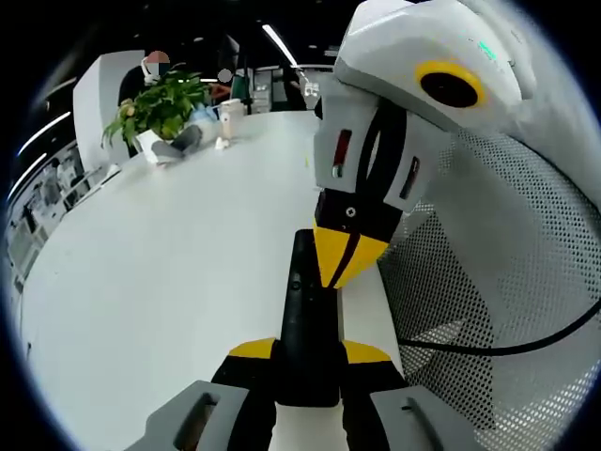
i need the depth for the long black remote control located at (305, 319)
Report lengths in centimeters. Somewhere near 11.2 cm.
Which one's further back, the cup located at (230, 113) or the white table located at (169, 263)? The cup is farther.
Guess how far pixel (147, 316) is from the lens. Report lengths in centimeters. Somewhere near 12.4 cm.
I need to know which is nearer the camera, pixel (237, 276) or pixel (377, 323). Pretty sure it's pixel (377, 323).
How much more distant than pixel (357, 111) is pixel (269, 264)? Report lengths in centimeters. By about 9.5 cm.
Which object has the greater depth, pixel (177, 144) or pixel (172, 327)? Pixel (177, 144) is further.
The long black remote control located at (305, 319) and the cup located at (230, 113): distance? Report lengths in centimeters. Around 59.4 cm, point to point.
Find the real distance, not the image one, between pixel (377, 323) and the white table located at (169, 263). Report lengths in centimeters. About 20.5 cm apart.
